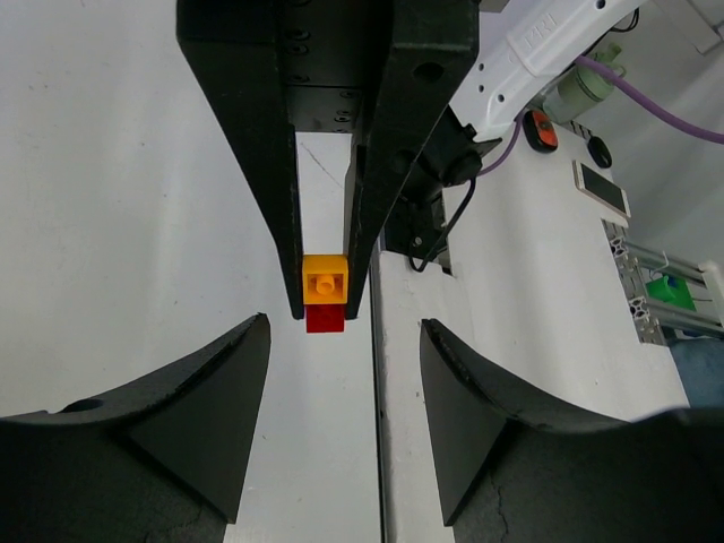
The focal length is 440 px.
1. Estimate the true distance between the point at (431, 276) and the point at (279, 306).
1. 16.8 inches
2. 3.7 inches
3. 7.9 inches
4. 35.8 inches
3
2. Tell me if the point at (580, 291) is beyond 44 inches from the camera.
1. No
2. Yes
1
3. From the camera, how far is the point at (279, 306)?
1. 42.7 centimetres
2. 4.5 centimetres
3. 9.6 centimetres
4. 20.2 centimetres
1
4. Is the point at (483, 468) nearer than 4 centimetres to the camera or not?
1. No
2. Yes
1
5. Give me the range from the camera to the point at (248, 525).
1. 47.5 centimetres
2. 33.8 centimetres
2
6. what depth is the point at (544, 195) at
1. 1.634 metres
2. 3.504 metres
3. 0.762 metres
3
